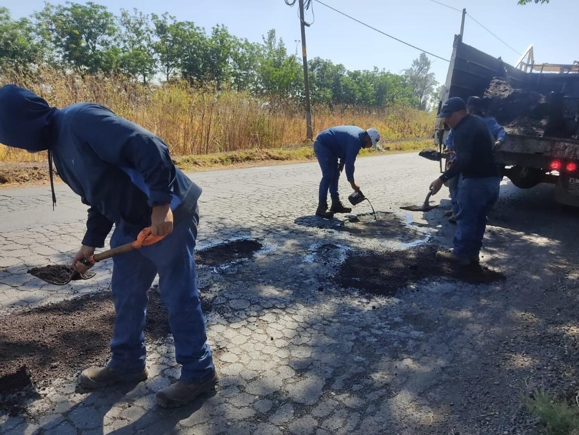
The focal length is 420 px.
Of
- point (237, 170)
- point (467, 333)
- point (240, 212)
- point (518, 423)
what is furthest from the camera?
point (237, 170)

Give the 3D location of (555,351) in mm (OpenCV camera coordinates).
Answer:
(1848, 931, 2919)

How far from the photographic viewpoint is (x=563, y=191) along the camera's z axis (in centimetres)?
630

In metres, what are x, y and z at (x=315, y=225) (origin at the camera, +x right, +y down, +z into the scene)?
(0.36, 0.11, 5.83)

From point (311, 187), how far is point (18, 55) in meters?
20.1

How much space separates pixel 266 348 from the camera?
2880 mm

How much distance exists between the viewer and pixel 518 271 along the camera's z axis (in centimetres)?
451

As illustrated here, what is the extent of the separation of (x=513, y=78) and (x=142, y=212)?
883 cm

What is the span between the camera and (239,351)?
2838mm

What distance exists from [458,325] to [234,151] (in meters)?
10.1

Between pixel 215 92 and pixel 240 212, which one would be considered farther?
pixel 215 92

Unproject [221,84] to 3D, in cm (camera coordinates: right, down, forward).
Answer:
(-237, -464, 1486)

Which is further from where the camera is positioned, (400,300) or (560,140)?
(560,140)

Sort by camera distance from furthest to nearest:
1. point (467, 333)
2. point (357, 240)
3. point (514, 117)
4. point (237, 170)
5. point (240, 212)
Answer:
point (237, 170) > point (514, 117) > point (240, 212) > point (357, 240) > point (467, 333)

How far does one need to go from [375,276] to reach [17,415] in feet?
9.86

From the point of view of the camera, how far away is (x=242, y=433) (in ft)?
6.95

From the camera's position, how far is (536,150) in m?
6.32

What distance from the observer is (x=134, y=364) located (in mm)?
2448

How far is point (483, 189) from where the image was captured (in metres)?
4.48

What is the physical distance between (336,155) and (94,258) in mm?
4556

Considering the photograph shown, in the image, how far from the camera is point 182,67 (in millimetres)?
32777

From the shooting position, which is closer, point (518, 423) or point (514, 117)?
point (518, 423)

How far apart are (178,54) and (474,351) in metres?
33.9
